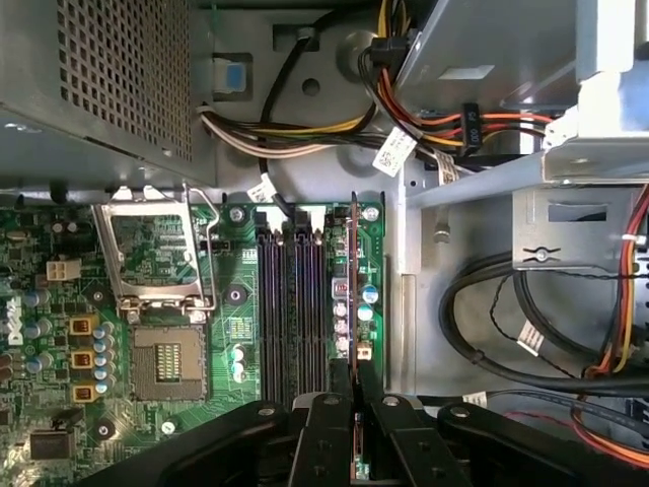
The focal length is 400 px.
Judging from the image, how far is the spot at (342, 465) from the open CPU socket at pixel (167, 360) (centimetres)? 16.4
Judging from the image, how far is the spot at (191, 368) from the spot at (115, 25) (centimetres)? 16.7
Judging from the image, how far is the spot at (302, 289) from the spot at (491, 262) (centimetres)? 10.6
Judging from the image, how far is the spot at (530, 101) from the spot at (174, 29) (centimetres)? 16.9
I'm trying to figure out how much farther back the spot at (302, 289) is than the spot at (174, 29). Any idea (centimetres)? 4.5
